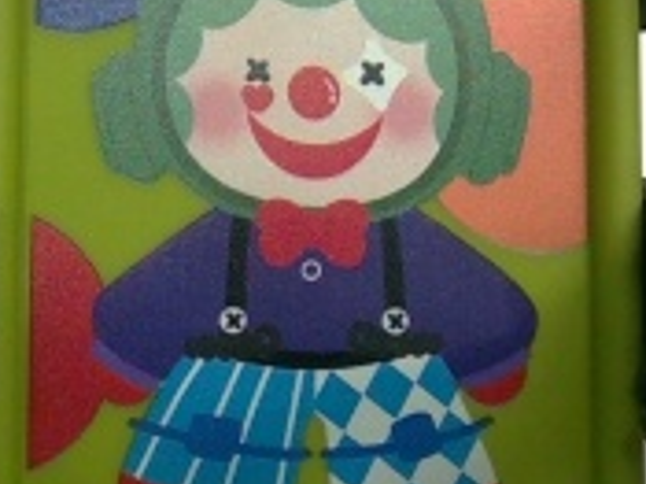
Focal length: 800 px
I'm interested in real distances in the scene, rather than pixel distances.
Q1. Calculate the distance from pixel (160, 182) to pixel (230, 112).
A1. ~1.1 centimeters

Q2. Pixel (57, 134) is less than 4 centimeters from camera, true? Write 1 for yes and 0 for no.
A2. 0

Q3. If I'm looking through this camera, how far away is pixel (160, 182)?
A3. ~8.4 centimeters

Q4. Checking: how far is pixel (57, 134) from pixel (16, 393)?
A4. ~2.7 centimeters

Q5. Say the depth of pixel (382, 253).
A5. ~8.6 centimeters

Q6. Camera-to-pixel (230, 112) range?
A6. ~8.4 centimeters

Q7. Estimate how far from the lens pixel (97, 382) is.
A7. ~8.3 centimeters

